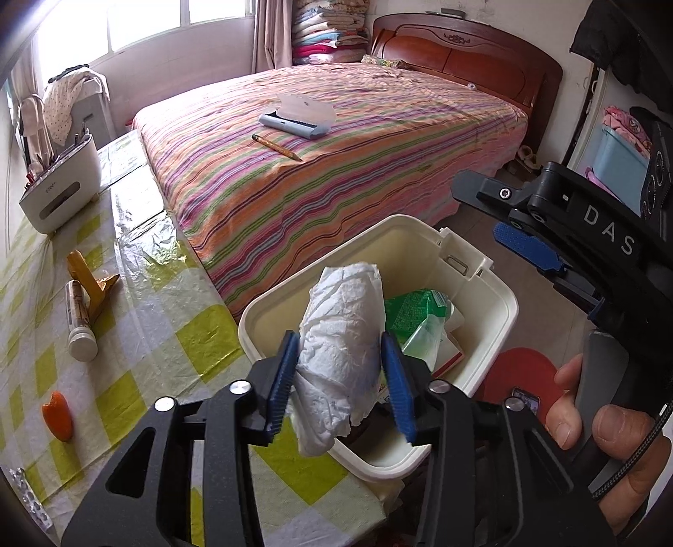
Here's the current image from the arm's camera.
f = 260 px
Quick one: the crumpled white tissue wad @ <340, 344> or the pencil @ <277, 147>, which is farther out from the camera?
Answer:
the pencil
I'd like the distance from the camera to the red stool @ <522, 374>.
Answer:
Estimated at 37.9 centimetres.
Distance of point <427, 168> from the lens?
Answer:
The depth is 58.0 centimetres.
Depth to the white bin @ <500, 319>, please.
Answer:
It's 22.1 centimetres away.
Depth comparison between the blue case @ <296, 118> and the yellow-checked cloth @ <202, 336>: which is farther?
Answer:
That would be the blue case.
I'm checking: the striped bed @ <345, 168> further than 20 centimetres from the camera? (Y/N)
Answer:
Y
Check if point <249, 397> is closer to camera than point <217, 308>. (Y/N)
Answer:
Y
